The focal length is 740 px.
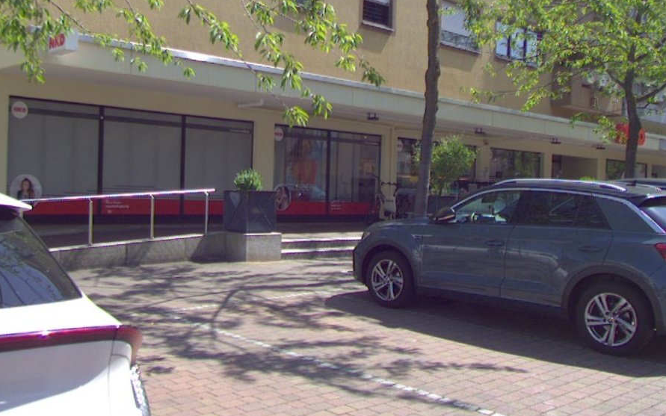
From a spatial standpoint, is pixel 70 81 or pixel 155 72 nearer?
pixel 155 72

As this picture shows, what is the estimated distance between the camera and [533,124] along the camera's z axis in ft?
69.4

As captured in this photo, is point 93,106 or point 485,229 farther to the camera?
point 93,106

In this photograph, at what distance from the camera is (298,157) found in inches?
738

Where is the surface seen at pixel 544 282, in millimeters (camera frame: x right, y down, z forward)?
(2061, 705, 7588)

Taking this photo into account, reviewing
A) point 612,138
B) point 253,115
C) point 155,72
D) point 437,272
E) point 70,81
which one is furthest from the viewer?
point 612,138

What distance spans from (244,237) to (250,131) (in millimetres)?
5055

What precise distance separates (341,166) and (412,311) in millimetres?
11417

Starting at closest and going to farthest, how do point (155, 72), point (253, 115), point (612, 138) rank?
point (155, 72) < point (253, 115) < point (612, 138)

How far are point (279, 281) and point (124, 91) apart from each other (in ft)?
19.9

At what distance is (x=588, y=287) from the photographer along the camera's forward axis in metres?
7.49

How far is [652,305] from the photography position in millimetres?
6946

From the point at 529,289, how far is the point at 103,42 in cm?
752

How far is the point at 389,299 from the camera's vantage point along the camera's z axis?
8.87m

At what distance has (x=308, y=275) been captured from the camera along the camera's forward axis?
1069cm

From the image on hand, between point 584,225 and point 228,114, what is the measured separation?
33.0 feet

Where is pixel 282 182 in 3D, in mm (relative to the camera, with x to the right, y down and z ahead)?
(-1198, -581, 17524)

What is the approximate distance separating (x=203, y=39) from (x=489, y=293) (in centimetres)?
970

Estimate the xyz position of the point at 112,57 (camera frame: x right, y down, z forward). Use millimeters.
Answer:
(-3564, -2335, 11661)

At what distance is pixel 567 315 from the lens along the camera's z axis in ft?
24.8

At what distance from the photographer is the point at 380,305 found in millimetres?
8854

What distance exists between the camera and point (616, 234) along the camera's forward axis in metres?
7.20

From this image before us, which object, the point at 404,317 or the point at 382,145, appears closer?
the point at 404,317
